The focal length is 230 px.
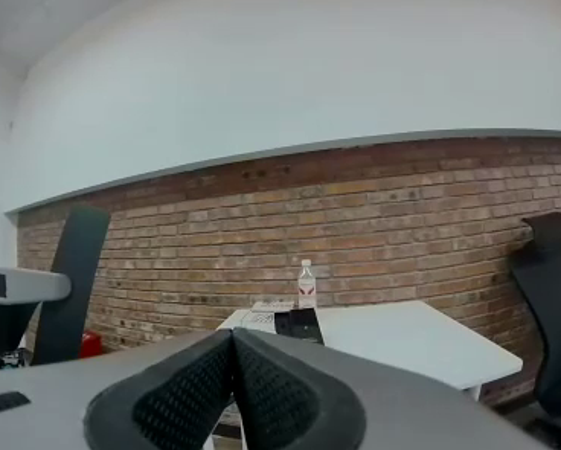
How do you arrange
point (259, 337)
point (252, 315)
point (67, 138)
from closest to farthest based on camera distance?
point (259, 337)
point (252, 315)
point (67, 138)

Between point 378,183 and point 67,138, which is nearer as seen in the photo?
point 378,183

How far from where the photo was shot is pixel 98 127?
1.054 meters

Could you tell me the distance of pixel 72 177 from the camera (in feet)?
3.514

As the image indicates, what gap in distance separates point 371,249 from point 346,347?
0.468 meters

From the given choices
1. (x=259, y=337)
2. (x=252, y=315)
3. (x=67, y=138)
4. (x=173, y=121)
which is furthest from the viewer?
(x=67, y=138)

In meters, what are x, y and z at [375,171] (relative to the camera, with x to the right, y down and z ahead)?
(0.428, -0.232, 1.009)

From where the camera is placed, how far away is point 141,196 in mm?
1154

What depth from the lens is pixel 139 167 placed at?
999 mm

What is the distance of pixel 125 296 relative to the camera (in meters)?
1.124

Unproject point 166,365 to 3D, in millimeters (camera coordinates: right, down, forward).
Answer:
(-37, 50, 67)

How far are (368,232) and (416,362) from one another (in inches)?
22.74

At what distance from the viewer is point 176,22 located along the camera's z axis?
3.409ft

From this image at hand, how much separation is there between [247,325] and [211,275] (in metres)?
0.393

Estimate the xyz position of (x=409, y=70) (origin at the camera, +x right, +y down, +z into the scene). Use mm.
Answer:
(599, -663, 877)

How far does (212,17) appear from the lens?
1.012 meters

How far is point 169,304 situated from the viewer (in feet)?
3.557

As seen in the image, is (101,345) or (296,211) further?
(101,345)

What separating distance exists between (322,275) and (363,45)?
1.070 m

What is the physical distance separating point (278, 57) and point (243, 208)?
2.443ft

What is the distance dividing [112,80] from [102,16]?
973 millimetres

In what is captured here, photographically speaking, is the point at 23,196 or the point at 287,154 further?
the point at 23,196

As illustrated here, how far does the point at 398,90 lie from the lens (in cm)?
87.8
